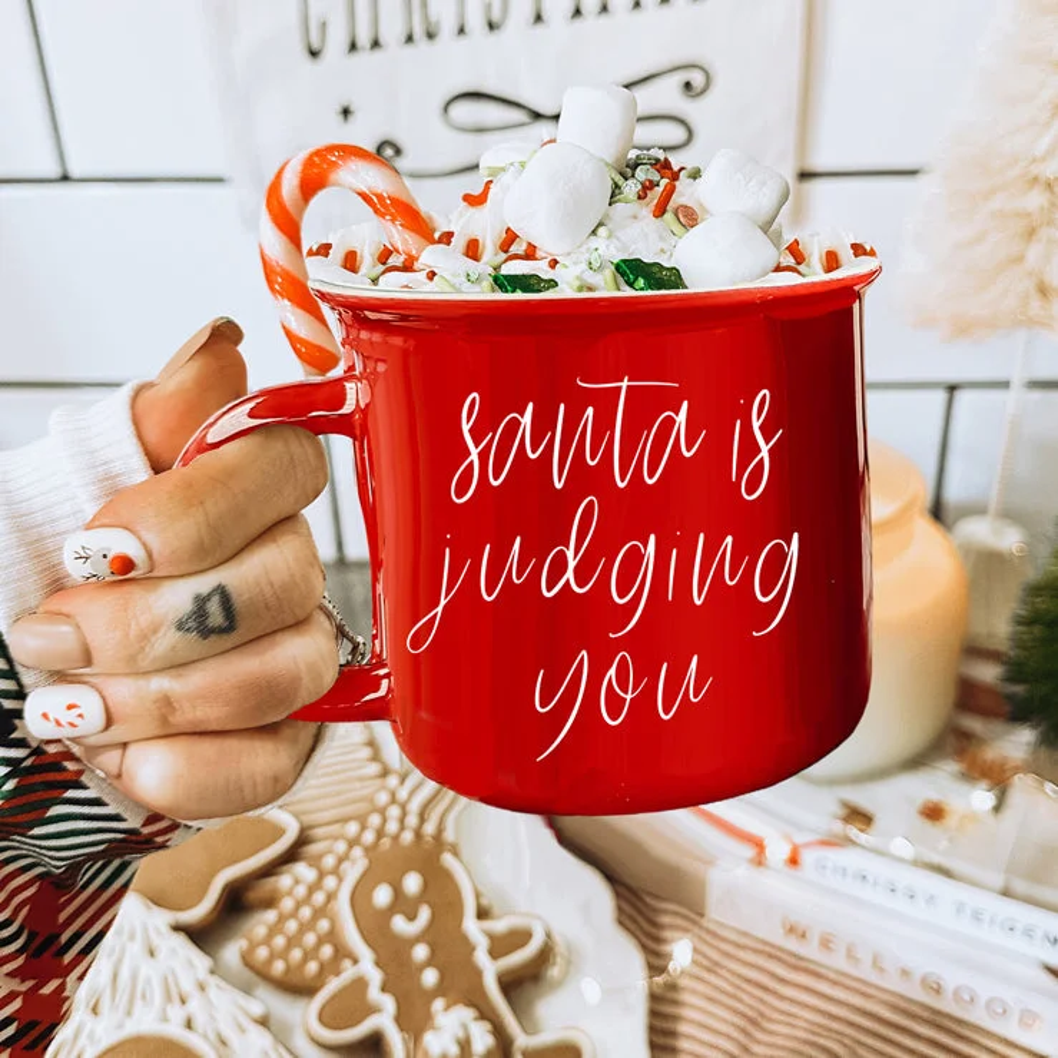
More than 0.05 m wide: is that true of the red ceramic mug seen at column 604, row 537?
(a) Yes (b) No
a
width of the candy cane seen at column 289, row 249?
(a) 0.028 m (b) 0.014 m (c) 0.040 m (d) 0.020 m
c
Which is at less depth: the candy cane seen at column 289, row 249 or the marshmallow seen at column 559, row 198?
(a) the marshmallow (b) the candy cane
a
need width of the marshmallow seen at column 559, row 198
0.018 m
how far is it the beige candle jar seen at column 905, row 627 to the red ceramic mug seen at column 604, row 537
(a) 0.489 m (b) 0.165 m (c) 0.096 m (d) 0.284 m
b
